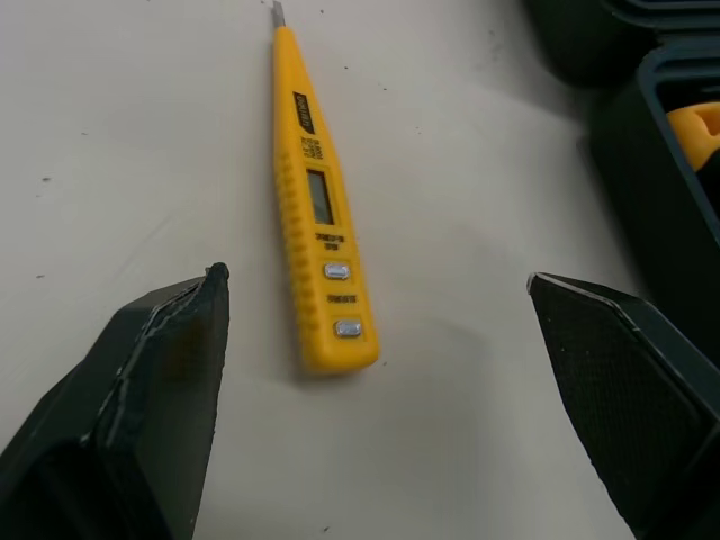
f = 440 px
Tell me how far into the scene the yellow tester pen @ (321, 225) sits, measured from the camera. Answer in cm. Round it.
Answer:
11cm, roughly.
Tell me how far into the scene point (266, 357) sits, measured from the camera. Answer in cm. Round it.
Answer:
10cm, roughly.
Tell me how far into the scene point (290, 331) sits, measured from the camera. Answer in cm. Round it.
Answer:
10cm, roughly.
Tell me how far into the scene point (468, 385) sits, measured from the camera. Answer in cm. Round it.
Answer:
10cm, roughly.
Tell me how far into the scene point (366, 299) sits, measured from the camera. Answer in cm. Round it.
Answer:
11cm, roughly.
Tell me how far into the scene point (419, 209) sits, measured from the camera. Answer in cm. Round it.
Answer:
12cm, roughly.
